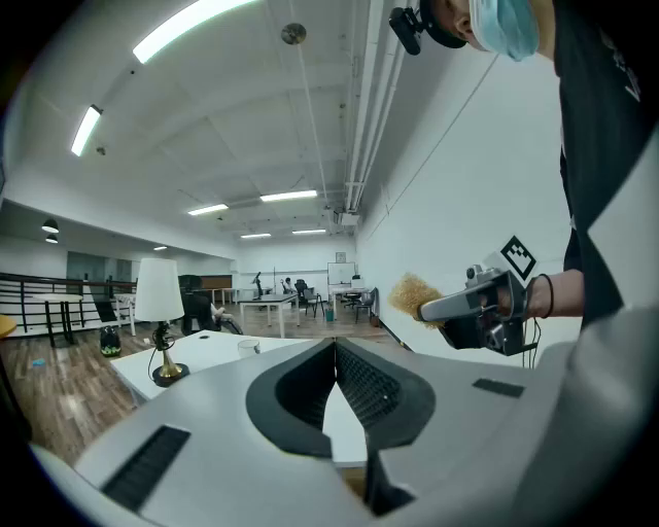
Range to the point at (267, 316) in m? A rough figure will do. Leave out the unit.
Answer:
4.4
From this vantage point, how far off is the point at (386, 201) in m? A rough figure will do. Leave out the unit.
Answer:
2.5
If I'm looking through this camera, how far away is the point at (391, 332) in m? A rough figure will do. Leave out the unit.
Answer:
2.5
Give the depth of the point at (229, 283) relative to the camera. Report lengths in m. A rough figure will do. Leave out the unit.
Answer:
5.9
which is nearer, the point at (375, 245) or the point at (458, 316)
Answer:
point at (458, 316)
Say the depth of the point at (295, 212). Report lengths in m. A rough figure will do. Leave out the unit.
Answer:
5.2
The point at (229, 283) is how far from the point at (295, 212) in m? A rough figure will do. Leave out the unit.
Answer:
4.1
